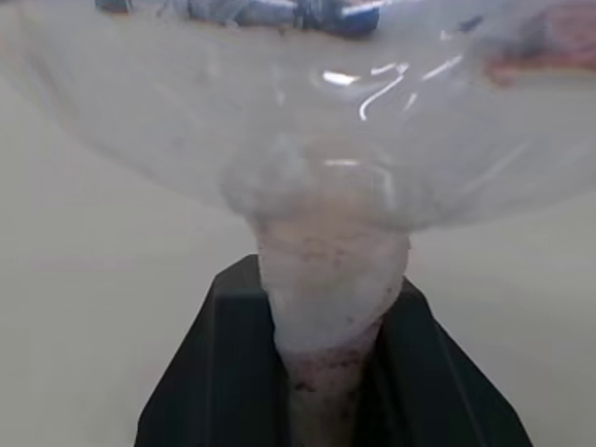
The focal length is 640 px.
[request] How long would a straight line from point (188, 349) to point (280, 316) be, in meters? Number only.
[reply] 0.010
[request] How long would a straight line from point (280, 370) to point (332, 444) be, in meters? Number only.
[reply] 0.014
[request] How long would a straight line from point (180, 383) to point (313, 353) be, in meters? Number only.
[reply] 0.014
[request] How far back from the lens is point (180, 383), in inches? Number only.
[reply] 2.5
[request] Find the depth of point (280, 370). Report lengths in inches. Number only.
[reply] 2.6
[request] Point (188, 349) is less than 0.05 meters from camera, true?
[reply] no
